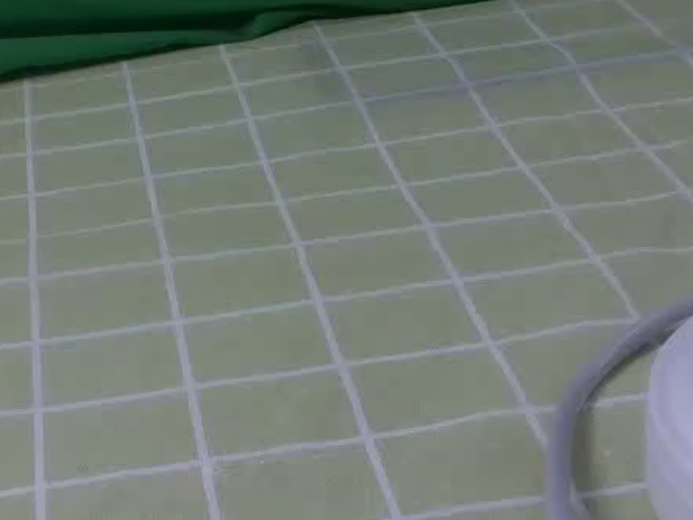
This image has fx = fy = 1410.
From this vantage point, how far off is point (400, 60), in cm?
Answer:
65.2cm
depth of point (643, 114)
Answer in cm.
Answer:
58.1cm
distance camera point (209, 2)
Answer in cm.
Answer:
69.4cm
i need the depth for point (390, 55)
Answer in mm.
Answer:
656mm
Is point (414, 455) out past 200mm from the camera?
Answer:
yes
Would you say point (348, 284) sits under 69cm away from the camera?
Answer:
yes
